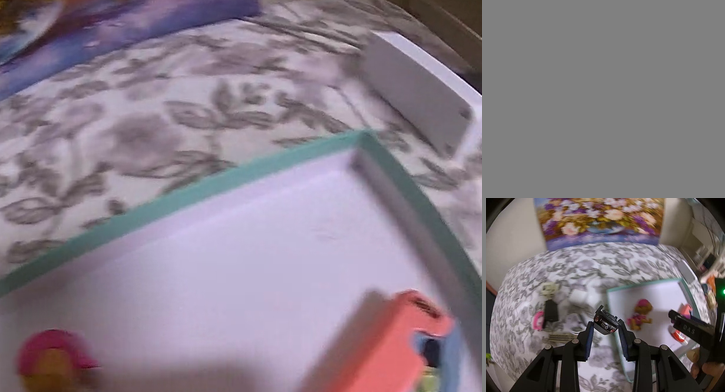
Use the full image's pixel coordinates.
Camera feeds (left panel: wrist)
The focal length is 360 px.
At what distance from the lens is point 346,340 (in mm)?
160

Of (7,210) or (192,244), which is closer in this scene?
(192,244)

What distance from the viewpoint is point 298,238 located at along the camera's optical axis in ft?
0.647

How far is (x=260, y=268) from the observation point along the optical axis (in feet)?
0.615

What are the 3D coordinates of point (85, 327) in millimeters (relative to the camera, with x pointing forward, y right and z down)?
(174, -85, 68)

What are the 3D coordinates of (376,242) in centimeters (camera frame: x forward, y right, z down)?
(19.2, 7.6, 2.2)

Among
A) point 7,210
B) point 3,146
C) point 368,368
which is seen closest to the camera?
point 368,368

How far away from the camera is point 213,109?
10.81 inches

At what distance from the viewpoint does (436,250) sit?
17.4cm

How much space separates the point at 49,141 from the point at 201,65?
0.483ft

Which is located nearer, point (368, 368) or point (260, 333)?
point (368, 368)

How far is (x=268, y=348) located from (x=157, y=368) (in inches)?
2.19

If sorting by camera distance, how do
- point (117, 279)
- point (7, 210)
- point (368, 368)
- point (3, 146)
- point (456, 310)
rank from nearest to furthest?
point (368, 368) < point (456, 310) < point (117, 279) < point (7, 210) < point (3, 146)

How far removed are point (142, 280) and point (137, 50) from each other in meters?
0.270

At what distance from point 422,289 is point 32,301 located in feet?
0.742

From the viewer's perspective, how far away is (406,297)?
0.495ft

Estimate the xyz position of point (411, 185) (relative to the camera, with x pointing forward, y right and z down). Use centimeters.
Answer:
(18.5, 9.3, -1.1)

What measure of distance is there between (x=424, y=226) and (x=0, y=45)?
1.396 feet

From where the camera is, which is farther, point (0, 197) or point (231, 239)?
point (0, 197)

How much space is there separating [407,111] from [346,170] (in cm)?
8.4

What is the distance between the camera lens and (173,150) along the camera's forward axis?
0.824ft

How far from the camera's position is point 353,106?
0.876ft

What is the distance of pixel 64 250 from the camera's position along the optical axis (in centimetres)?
17.9
